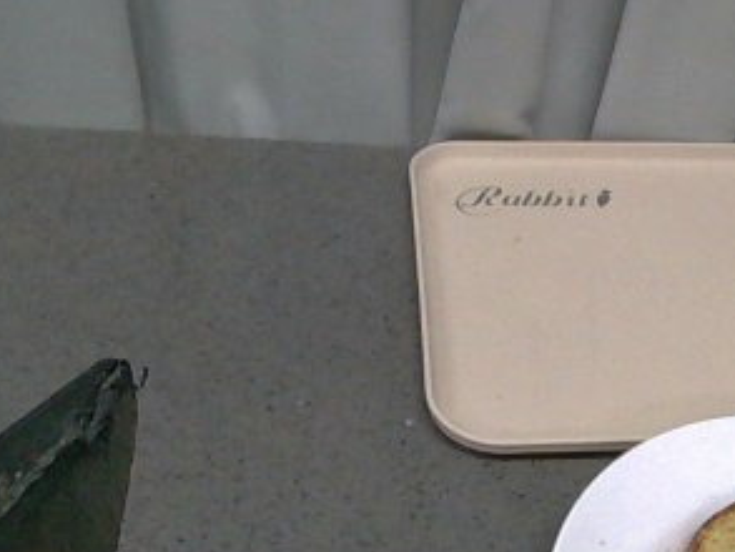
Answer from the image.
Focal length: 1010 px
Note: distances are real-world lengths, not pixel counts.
pixel (543, 13) to pixel (452, 302) straight line - 196 millimeters.
camera depth of pixel (660, 219) - 620 millimeters.
estimated depth of pixel (452, 518) - 433 millimeters.
